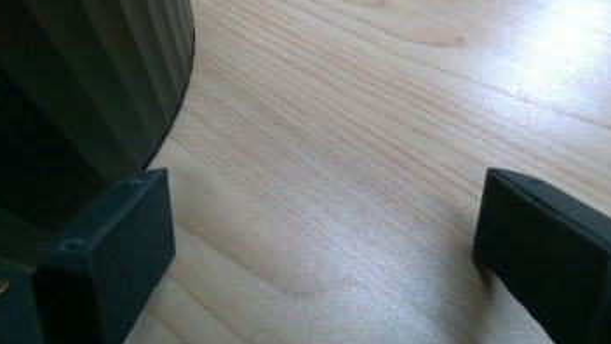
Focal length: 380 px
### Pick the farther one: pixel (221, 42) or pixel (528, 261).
Pixel (221, 42).

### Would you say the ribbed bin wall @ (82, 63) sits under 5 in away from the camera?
Yep.

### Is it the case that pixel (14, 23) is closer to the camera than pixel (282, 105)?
Yep.

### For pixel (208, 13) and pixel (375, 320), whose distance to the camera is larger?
Pixel (208, 13).

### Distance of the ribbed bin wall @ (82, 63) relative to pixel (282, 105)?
2.5 in.

